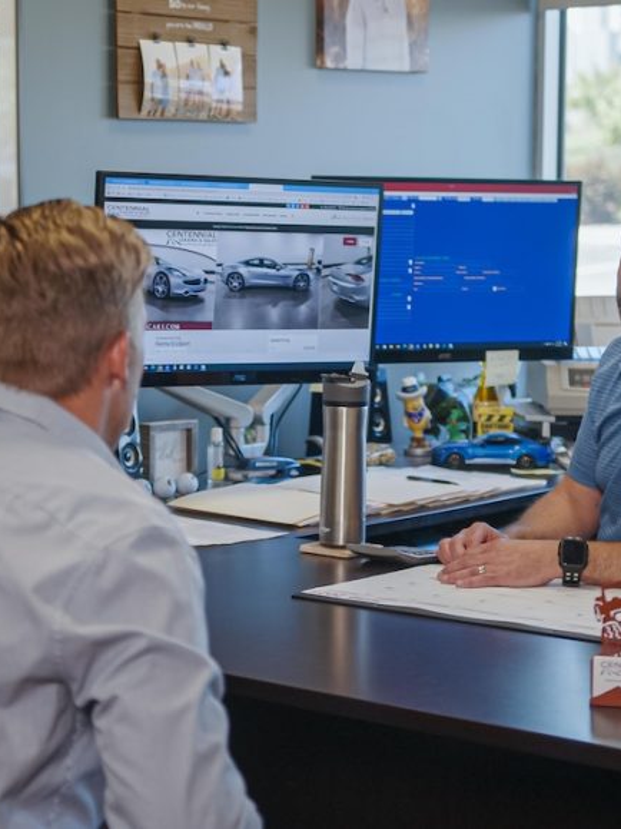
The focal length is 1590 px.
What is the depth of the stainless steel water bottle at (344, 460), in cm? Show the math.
Edge pixels: (347, 373), (344, 551)
True span ≈ 27.3 cm
Span in the image = sqrt((347 - 344)^2 + (551 - 373)^2) = 178 px
Depth = focal length * true span / span in the image = 1590 * 27.3 / 178 = 243.9 cm
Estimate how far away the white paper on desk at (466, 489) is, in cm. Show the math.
Edge pixels: (366, 487), (544, 483)
True span ≈ 33.3 cm
Span in the image = sqrt((544 - 366)^2 + (487 - 483)^2) = 178 px
Depth = focal length * true span / span in the image = 1590 * 33.3 / 178 = 297.5 cm
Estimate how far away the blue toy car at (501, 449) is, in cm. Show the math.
Edge pixels: (432, 449), (553, 451)
True span ≈ 24.9 cm
Span in the image = sqrt((553 - 432)^2 + (451 - 449)^2) = 121 px
Depth = focal length * true span / span in the image = 1590 * 24.9 / 121 = 327.2 cm
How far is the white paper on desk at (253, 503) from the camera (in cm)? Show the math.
Edge pixels: (170, 502), (317, 520)
True span ≈ 26.0 cm
Span in the image = sqrt((317 - 170)^2 + (520 - 502)^2) = 148 px
Depth = focal length * true span / span in the image = 1590 * 26.0 / 148 = 279.3 cm
